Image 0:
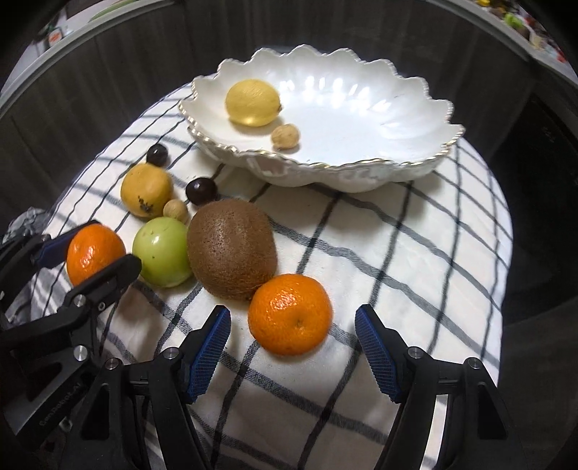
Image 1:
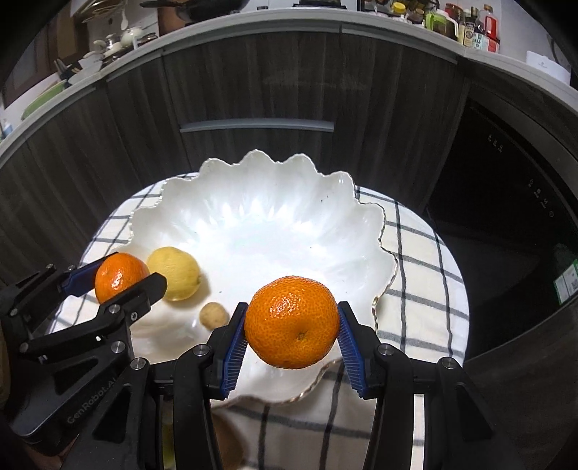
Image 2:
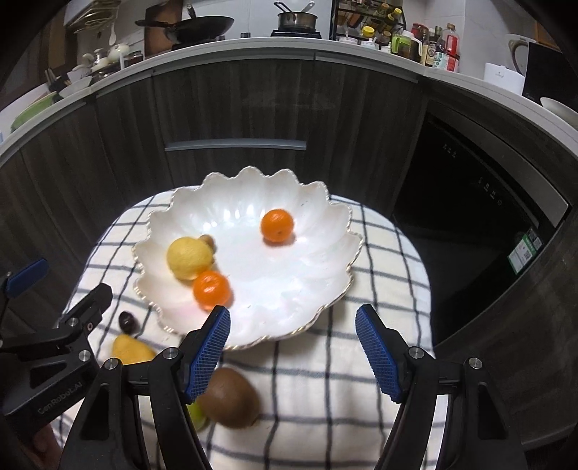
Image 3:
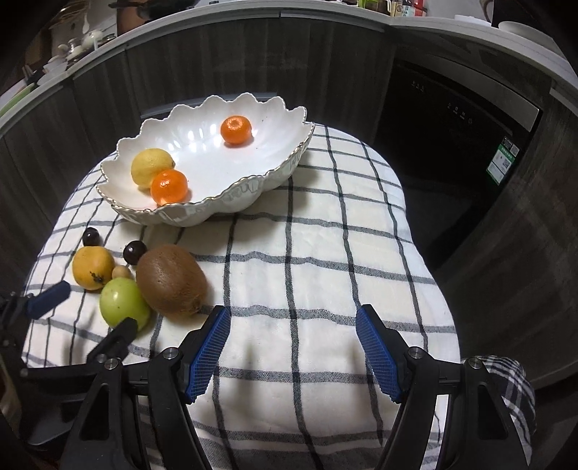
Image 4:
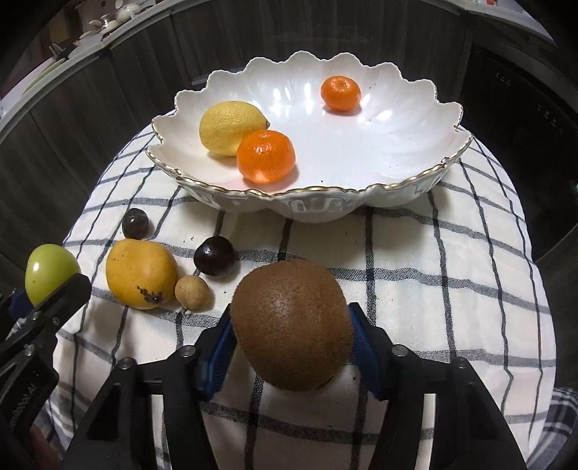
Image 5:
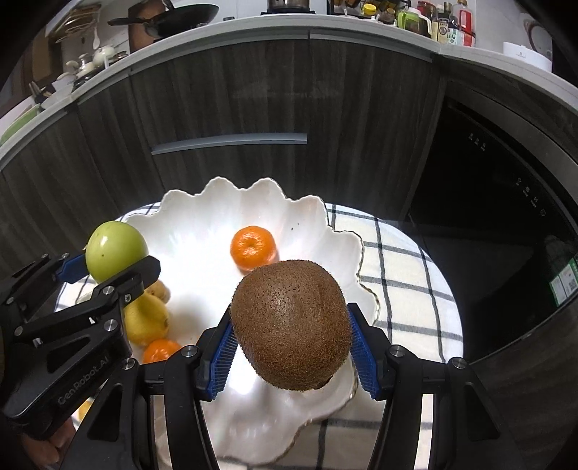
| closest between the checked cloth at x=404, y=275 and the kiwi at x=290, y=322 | the kiwi |
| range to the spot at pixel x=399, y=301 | 224 mm |
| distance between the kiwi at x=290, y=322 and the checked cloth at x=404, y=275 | 213 mm |
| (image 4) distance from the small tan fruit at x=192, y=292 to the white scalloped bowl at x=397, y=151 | 212 mm |
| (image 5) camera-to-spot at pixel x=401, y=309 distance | 218 mm |
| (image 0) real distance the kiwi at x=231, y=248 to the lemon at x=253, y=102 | 162 mm |
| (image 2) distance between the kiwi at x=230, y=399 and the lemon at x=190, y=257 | 166 mm |
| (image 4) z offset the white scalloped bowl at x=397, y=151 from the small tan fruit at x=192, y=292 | 63 mm |
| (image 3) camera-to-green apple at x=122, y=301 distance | 133 mm |
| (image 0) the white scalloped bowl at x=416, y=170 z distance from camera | 134 mm |
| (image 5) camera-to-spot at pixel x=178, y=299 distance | 224 mm |
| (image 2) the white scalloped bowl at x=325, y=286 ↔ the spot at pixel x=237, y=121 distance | 708 mm |
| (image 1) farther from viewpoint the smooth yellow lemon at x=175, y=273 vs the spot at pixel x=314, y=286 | the smooth yellow lemon at x=175, y=273 |
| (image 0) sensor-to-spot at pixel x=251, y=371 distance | 127 mm |
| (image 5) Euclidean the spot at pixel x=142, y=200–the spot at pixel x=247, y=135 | 618 mm |
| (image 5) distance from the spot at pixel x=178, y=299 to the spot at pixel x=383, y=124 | 691 mm |
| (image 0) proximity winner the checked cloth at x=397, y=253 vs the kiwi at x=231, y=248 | the kiwi |
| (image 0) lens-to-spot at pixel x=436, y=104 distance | 176 mm |
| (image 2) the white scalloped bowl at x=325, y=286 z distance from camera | 258 mm |
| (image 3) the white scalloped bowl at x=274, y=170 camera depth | 190 mm |
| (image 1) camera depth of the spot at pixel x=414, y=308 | 216 mm |
